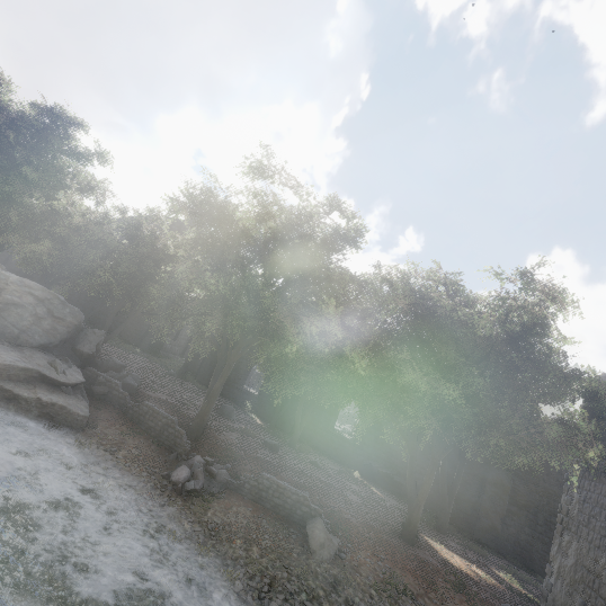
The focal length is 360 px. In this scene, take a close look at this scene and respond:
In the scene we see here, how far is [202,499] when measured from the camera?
1194 centimetres

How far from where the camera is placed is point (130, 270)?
1942cm

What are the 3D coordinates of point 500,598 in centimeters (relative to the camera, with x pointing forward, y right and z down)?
(1342, 730, 1085)

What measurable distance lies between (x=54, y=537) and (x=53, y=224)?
48.6ft

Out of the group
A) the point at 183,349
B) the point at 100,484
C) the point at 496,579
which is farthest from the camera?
the point at 183,349

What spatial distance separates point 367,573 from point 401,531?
4720mm

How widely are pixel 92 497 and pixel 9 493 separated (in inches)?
73.8

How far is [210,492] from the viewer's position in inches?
486

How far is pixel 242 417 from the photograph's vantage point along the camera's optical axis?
24438 mm

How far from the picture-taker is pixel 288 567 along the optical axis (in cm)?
1053

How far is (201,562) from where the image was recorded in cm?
953

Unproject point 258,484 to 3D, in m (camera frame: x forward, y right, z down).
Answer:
(12.99, -1.53, 6.38)

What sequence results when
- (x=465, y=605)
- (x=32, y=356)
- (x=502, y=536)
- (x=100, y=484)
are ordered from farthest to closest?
1. (x=502, y=536)
2. (x=32, y=356)
3. (x=465, y=605)
4. (x=100, y=484)

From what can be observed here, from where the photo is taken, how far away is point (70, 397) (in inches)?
535

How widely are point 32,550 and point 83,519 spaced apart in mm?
1350

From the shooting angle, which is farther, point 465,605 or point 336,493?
point 336,493

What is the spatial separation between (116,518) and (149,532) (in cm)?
95

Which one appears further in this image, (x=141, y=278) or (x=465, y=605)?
(x=141, y=278)

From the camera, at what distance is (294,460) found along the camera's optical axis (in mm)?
19088

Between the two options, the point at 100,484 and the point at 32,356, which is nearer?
the point at 100,484

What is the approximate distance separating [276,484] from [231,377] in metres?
18.6

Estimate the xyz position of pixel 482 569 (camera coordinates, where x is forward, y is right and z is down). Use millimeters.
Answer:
(16167, 8006, 11796)

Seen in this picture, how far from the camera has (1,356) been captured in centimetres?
1298
